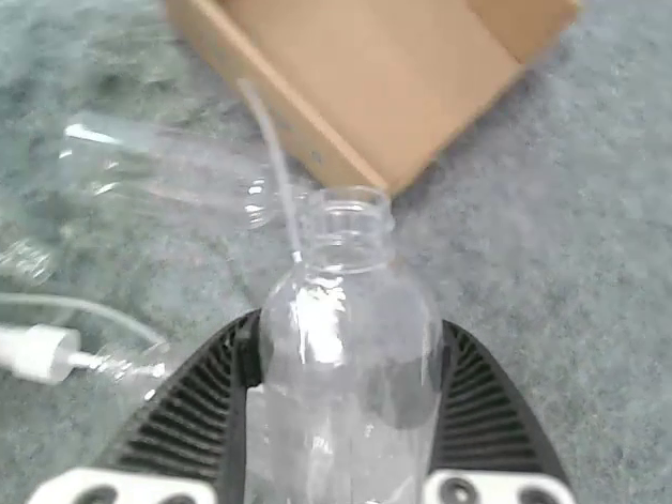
Tell me the distance from the viewpoint to point (x=559, y=78). Tell me briefly. Answer: The depth is 312 millimetres.
What's the spatial distance between point (x=58, y=472) and point (x=131, y=33)? Tell me briefly. Answer: approx 225 millimetres
What's the range from the camera to point (x=58, y=472)? Tell me briefly. Answer: Around 218 millimetres.
Depth of point (x=632, y=322) from the viewer? Tell me briefly. Answer: It's 281 millimetres away.
Estimate the distance between the camera and point (x=131, y=33). Tell me briefly. Answer: About 270 millimetres.
What's the distance from my viewpoint to point (x=636, y=132)? Tell me briefly. Answer: Depth: 312 millimetres.
